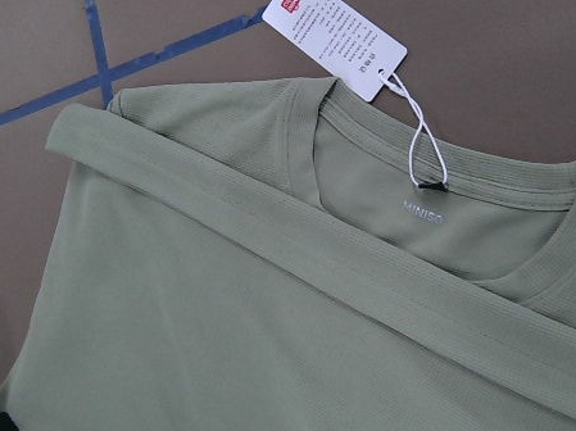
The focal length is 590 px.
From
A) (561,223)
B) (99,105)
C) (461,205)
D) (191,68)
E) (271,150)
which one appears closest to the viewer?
(561,223)

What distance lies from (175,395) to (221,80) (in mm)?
220

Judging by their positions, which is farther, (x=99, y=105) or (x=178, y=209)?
(x=99, y=105)

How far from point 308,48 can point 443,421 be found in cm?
24.4

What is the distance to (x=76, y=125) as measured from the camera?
0.454 meters

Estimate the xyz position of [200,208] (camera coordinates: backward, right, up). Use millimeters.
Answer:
(-414, -60, 5)

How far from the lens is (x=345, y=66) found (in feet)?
1.216

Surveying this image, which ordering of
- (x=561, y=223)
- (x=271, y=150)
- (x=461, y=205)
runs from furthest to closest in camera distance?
(x=271, y=150) → (x=461, y=205) → (x=561, y=223)

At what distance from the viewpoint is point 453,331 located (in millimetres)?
339

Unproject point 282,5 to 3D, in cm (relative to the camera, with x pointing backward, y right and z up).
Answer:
(-38.9, -0.3, 13.8)

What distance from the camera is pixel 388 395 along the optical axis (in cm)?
35.5

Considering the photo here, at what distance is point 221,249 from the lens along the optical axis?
0.408 m

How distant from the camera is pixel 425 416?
346 millimetres

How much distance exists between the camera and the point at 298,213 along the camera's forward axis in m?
0.381

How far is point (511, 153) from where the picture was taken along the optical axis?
0.327 meters

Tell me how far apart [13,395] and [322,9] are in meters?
0.377

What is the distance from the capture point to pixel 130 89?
44.1 centimetres

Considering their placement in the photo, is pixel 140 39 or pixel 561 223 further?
pixel 140 39

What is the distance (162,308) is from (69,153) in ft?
0.452

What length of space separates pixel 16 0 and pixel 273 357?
0.355 meters

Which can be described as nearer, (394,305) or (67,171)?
(394,305)

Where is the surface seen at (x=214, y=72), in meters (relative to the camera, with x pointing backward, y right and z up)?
(-0.411, -0.050, 0.098)

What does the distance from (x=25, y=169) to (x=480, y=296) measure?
1.192 feet
